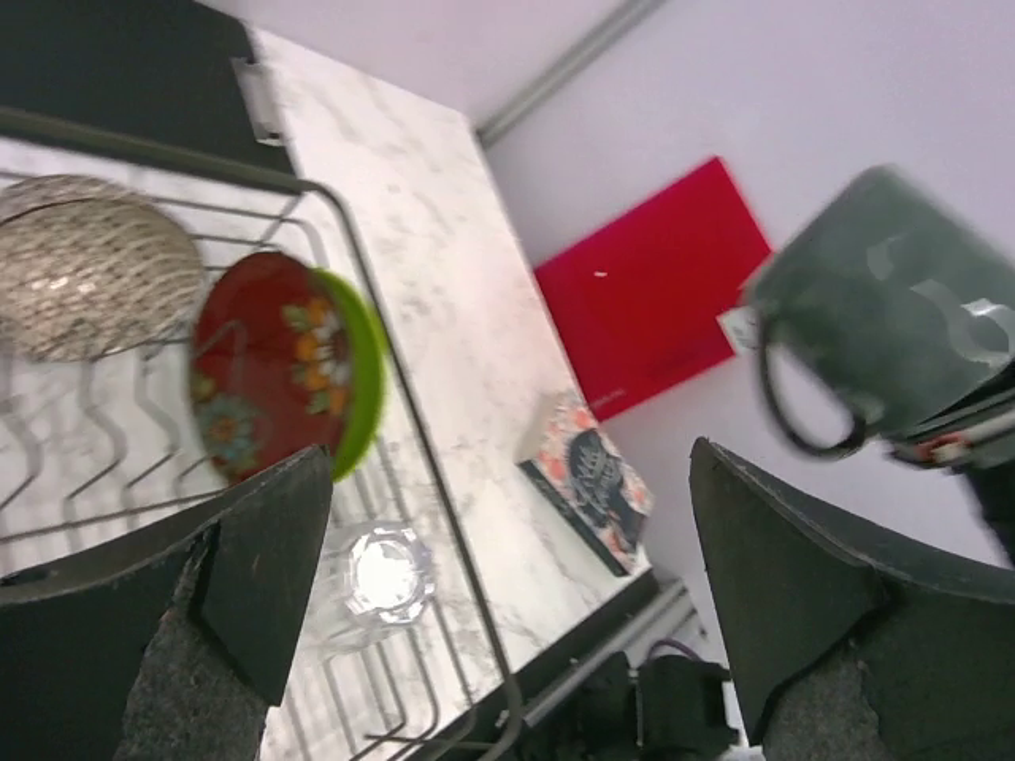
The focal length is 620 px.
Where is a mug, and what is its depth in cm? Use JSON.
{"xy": [888, 317], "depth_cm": 24.1}
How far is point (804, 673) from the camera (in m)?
0.091
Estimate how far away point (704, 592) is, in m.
0.839
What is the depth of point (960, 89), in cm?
64.2
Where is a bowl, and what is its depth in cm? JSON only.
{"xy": [86, 287], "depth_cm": 32.9}
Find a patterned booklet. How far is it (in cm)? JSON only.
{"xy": [595, 476], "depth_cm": 74.5}
